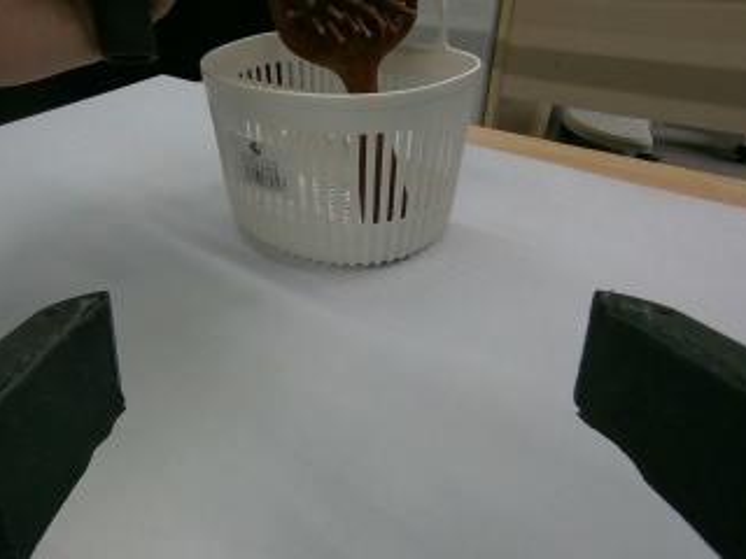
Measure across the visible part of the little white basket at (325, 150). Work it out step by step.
Physical size ~ 13.5 cm
Opposite edges: (221, 152), (463, 143)
Apparent size = sqrt((463 - 221)**2 + (152 - 143)**2) = 242 px
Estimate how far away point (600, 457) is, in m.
0.19
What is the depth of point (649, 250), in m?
0.29
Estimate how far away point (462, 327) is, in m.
0.25
